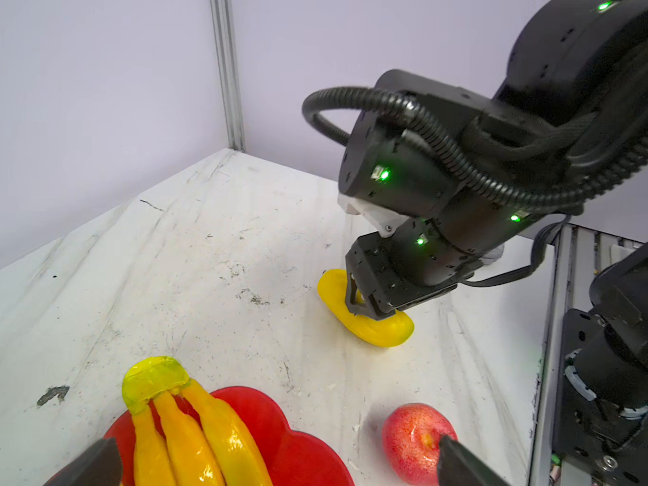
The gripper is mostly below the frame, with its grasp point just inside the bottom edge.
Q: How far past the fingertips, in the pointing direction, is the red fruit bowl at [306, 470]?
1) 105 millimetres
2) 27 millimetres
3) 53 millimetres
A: 1)
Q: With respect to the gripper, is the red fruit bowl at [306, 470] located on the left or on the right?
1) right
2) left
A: 1)
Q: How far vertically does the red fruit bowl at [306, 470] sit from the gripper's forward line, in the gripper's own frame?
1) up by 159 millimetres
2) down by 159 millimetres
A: 2)
